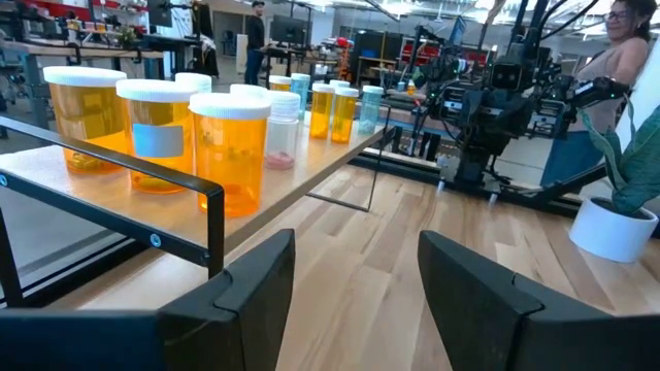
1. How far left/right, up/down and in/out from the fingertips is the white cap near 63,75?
Left 193 mm / up 51 mm / forward 139 mm
